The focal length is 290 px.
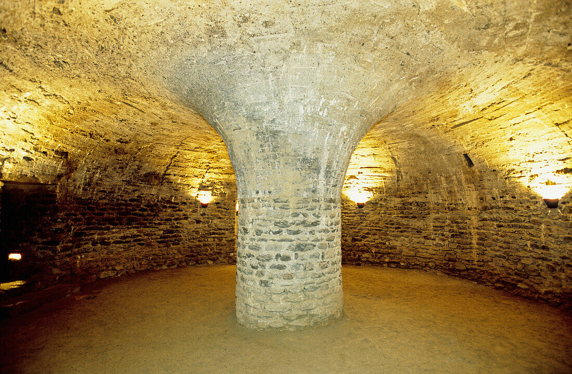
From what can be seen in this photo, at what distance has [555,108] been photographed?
3578 millimetres

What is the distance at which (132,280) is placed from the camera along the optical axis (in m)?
5.88

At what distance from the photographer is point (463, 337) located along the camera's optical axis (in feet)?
11.0

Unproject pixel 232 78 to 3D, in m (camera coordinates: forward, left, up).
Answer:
(3.19, 0.59, 1.19)

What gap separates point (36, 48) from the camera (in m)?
2.90

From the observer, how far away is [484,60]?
309 centimetres

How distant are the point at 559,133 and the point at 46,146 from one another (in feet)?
24.0

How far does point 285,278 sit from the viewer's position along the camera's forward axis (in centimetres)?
338

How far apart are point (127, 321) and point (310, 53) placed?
13.2 feet

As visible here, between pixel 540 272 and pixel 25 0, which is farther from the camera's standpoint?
pixel 540 272

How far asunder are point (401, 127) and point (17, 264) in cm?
674

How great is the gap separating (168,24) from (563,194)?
5485 mm

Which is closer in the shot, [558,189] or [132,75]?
[132,75]

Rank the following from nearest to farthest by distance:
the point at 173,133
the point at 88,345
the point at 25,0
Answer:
the point at 25,0, the point at 88,345, the point at 173,133

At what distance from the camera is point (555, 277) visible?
4.30 metres

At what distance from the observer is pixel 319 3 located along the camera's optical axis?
2.42 metres

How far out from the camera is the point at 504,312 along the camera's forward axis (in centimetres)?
407

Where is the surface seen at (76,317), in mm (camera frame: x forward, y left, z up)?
(4023, 2896, -1802)

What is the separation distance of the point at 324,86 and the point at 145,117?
294cm

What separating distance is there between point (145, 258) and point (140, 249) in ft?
0.83

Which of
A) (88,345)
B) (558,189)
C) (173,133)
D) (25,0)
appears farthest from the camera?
(173,133)

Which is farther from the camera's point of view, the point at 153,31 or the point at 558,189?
the point at 558,189

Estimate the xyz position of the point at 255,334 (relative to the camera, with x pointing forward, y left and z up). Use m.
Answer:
(3.37, 0.35, -1.71)
